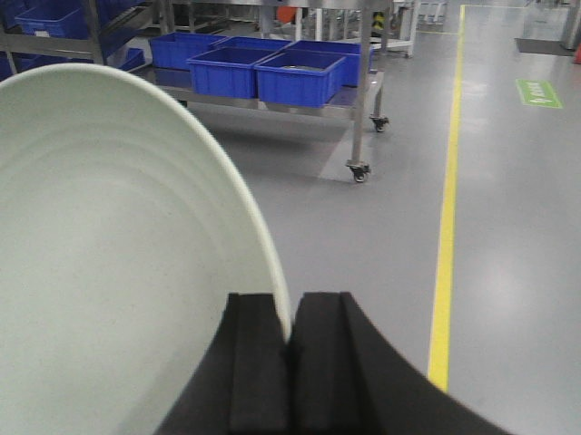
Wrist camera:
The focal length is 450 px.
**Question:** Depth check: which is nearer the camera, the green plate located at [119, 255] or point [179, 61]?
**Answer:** the green plate located at [119, 255]

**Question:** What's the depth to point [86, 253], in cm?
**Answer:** 16.4 cm

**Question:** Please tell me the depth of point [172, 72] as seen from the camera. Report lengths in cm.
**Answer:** 254.4 cm

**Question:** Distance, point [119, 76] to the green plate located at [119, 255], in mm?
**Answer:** 64 mm

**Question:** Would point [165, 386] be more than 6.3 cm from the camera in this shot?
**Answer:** yes

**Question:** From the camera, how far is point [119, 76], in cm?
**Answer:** 13.3 cm

